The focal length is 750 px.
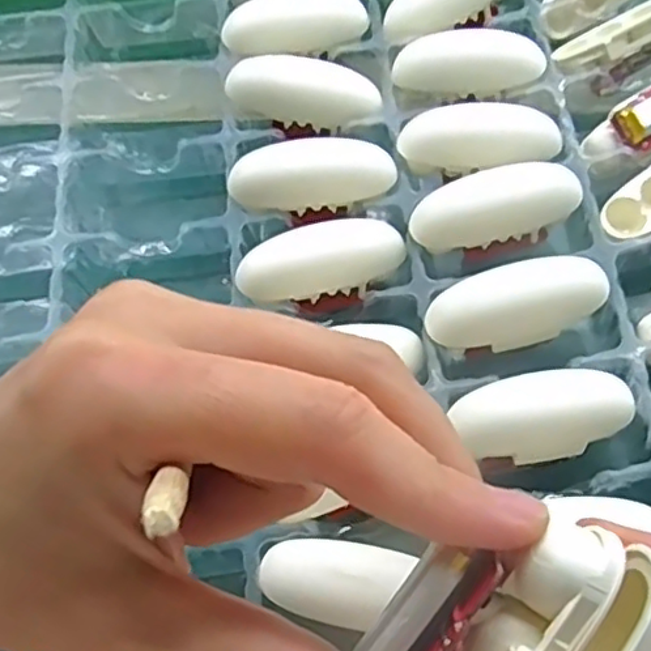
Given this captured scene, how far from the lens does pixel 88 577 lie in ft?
0.415

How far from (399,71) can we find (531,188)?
0.320ft

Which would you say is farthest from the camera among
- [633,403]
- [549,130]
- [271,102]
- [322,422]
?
[271,102]

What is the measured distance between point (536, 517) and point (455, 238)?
0.631ft

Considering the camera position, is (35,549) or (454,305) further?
(454,305)

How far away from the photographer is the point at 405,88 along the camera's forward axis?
13.89 inches

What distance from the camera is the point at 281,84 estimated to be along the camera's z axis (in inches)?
13.38

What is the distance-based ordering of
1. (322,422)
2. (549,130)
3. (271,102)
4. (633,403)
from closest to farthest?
(322,422), (633,403), (549,130), (271,102)

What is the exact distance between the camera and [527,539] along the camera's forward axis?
0.116 metres

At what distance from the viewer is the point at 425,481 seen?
0.114m

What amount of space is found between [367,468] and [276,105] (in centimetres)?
26.5

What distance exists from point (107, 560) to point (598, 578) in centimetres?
8.0

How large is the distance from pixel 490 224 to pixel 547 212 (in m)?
0.023

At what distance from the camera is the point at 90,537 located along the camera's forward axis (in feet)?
0.408

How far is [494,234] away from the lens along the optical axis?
295mm

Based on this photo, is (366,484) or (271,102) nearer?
(366,484)

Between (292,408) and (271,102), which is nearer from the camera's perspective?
(292,408)

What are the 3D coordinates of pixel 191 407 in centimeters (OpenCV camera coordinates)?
(-2.0, 1.2, 11.5)

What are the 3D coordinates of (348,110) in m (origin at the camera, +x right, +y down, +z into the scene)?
(0.011, -0.094, 0.340)

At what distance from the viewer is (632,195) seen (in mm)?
289

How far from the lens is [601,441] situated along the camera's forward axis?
0.842ft

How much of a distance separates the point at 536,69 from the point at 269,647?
27.9 centimetres

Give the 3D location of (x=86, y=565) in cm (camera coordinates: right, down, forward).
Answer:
(-3.9, 4.0, 12.6)
